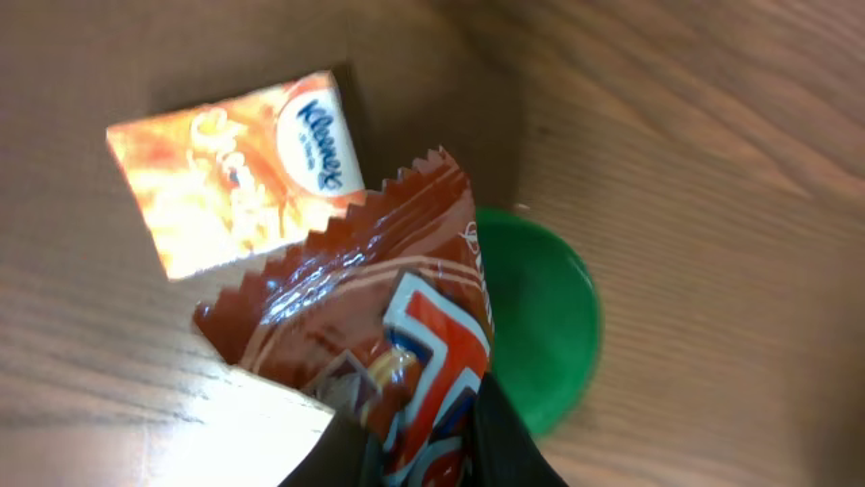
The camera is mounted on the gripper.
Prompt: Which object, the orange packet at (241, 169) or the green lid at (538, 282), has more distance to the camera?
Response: green lid

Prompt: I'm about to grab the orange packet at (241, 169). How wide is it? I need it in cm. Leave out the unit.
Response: 5.1

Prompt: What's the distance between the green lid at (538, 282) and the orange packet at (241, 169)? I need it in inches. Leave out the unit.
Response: 5.3

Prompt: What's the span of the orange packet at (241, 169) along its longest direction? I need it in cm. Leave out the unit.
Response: 7.1

